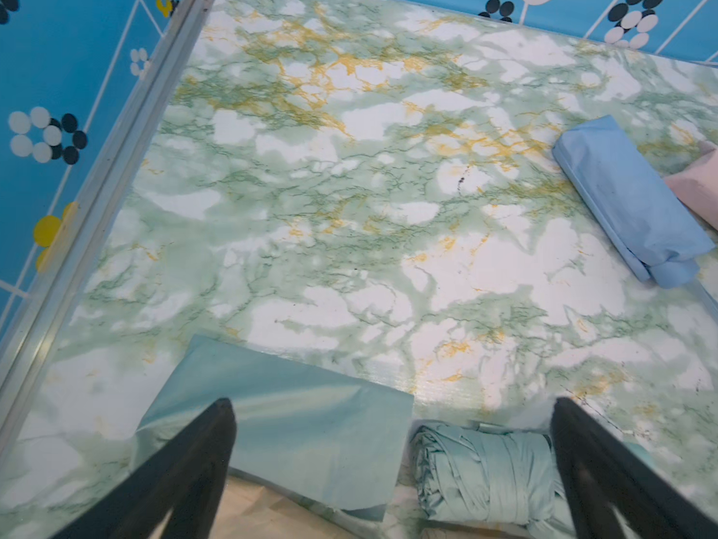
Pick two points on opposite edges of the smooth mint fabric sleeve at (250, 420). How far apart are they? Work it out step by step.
True size ≈ 16.7 cm
Edge pixels: (155, 397), (401, 458)
Size in the image = sqrt((401 - 155)^2 + (458 - 397)^2) = 253 px
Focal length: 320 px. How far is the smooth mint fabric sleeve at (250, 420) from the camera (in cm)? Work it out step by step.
Depth = focal length * true size / size in the image = 320 * 16.7 / 253 = 21.1 cm
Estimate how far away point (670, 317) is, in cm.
32.9
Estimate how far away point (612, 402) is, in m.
0.290
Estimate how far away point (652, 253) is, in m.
0.318
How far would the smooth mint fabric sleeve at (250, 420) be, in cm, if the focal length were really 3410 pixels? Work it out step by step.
Depth = focal length * true size / size in the image = 3410 * 16.7 / 253 = 225.1 cm
